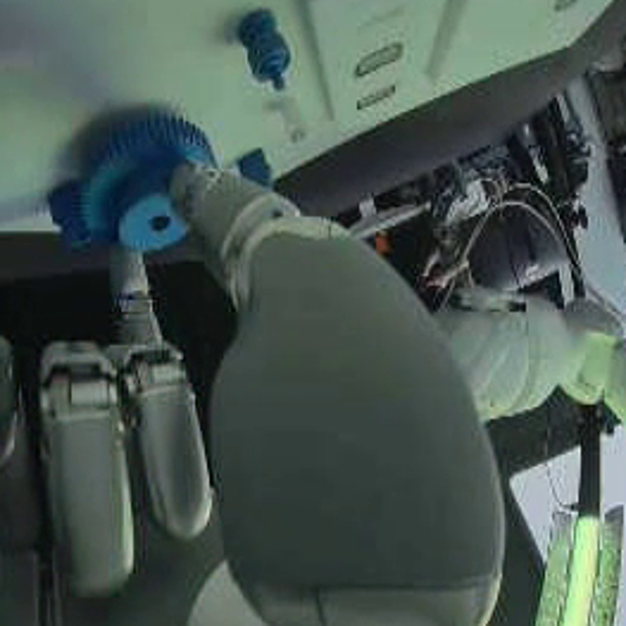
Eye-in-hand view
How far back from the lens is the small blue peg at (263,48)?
roughly 9 centimeters
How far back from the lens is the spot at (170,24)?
roughly 7 centimeters
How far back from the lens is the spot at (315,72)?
roughly 13 centimeters
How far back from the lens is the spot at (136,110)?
roughly 10 centimeters
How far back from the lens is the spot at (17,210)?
roughly 10 centimeters
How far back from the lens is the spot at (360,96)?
roughly 16 centimeters
